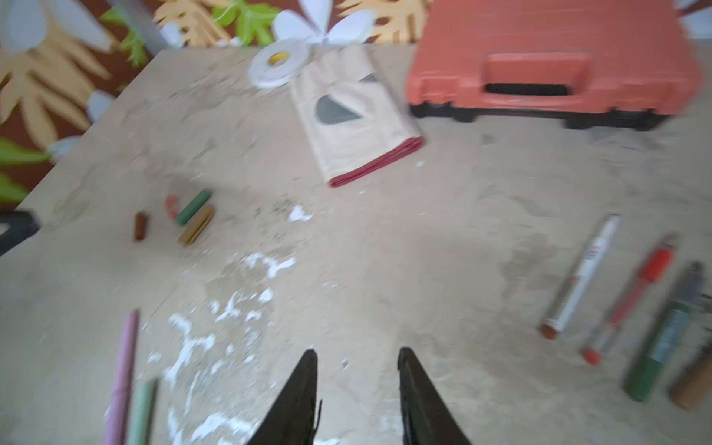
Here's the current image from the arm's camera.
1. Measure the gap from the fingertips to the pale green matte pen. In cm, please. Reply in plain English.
The gap from the gripper tips to the pale green matte pen is around 28.7 centimetres.
